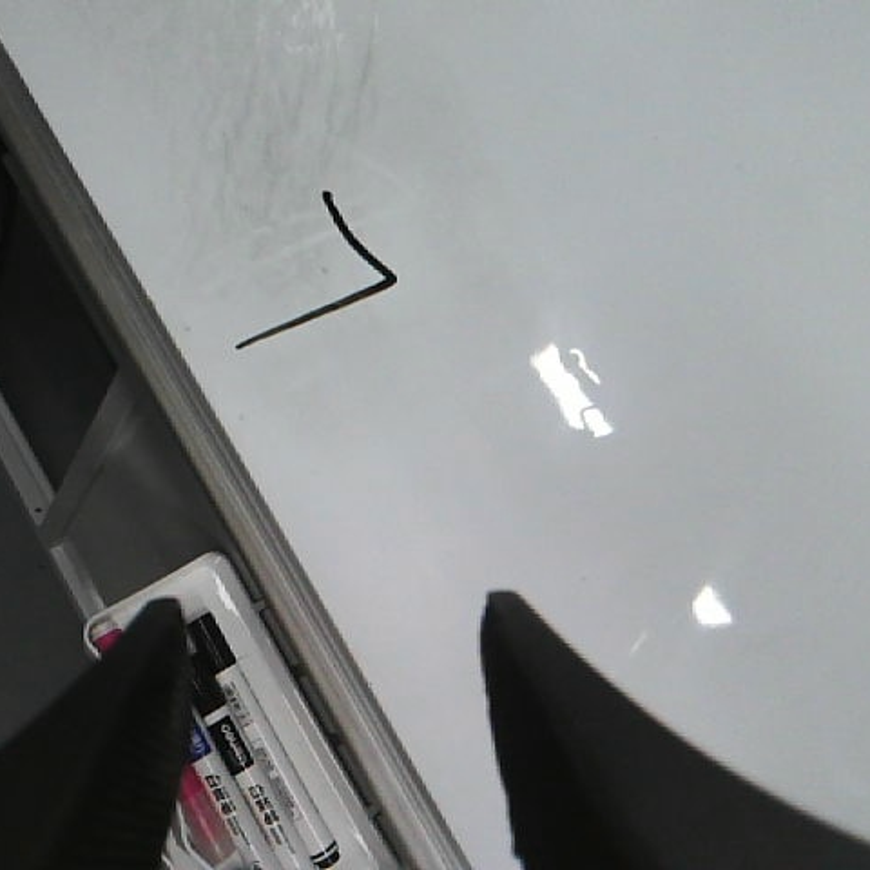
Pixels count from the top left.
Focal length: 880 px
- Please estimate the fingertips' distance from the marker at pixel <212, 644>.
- 37.9 cm
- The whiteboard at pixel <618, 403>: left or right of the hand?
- Right
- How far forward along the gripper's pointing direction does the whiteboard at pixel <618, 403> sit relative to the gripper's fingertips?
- 18.6 cm
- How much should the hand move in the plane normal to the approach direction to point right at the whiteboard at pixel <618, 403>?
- Right by 9.5 cm, down by 3.1 cm
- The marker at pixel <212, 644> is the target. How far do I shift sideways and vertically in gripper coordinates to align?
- Left by 6.8 cm, down by 21.2 cm
